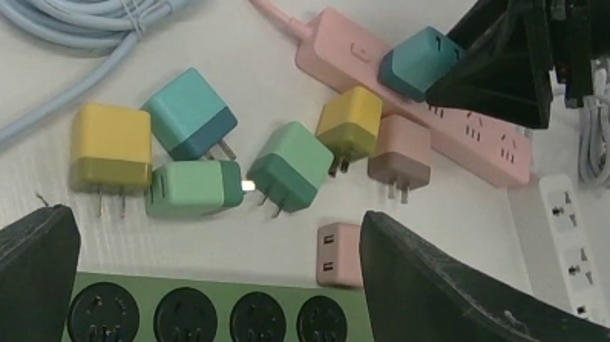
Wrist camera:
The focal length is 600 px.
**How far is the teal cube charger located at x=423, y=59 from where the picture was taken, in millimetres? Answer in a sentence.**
From the lens, the teal cube charger located at x=423, y=59 is about 412 millimetres away.

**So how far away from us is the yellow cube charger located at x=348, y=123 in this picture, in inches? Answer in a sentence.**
The depth of the yellow cube charger located at x=348, y=123 is 15.6 inches.

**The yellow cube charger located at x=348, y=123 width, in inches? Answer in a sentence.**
The width of the yellow cube charger located at x=348, y=123 is 1.7 inches.

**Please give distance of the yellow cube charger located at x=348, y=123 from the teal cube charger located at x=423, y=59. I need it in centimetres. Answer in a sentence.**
The distance from the yellow cube charger located at x=348, y=123 to the teal cube charger located at x=423, y=59 is 7.2 centimetres.

